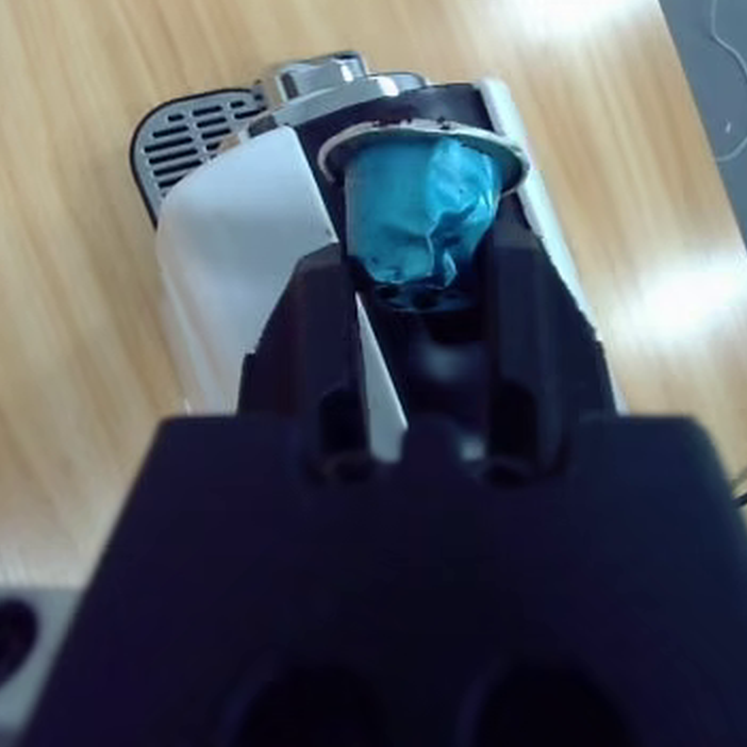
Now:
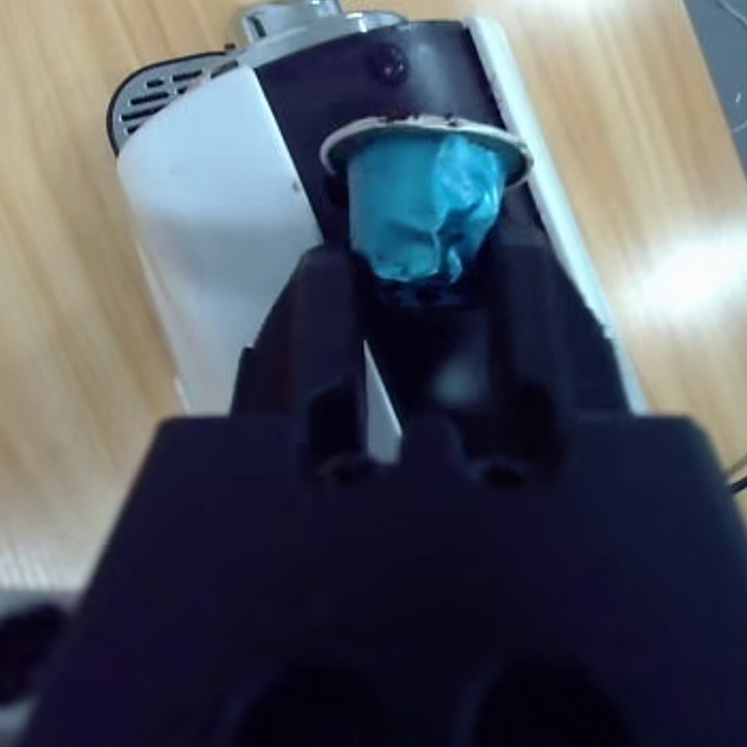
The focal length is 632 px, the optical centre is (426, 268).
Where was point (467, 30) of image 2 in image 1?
[477, 90]
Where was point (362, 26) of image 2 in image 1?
[387, 90]
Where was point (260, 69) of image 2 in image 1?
[298, 128]
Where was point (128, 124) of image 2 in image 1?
[150, 155]
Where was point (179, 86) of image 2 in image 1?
[198, 120]
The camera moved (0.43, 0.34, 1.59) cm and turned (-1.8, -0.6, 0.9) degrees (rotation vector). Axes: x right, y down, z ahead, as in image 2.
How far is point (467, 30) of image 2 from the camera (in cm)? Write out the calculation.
Match in image 1: (477, 90)
Lens distortion: small
With the camera's turn undone = (477, 90) rotated by (1.8, 0.6, -0.9) degrees = (481, 67)
Disparity in y = 67 - 30 = 37 px
Pixels from centre = 67 - 268 = -201 px
Depth = (focal length · move down - pixels from centre · move ahead) / disparity = (632 · 0.34 - (-201) · 1.59) / 37 = (214.88 - (-319.59)) / 37 = 534.47 / 37 = 14.4 cm
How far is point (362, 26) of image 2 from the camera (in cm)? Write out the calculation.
Match in image 1: (387, 90)
Lens distortion: small
With the camera's turn undone = (387, 90) rotated by (1.8, 0.6, -0.9) degrees = (390, 69)
Disparity in y = 69 - 26 = 43 px
Pixels from centre = 69 - 268 = -199 px
Depth = (focal length · move down - pixels from centre · move ahead) / disparity = (632 · 0.34 - (-199) · 1.59) / 43 = (214.88 - (-316.41)) / 43 = 531.29 / 43 = 12.4 cm
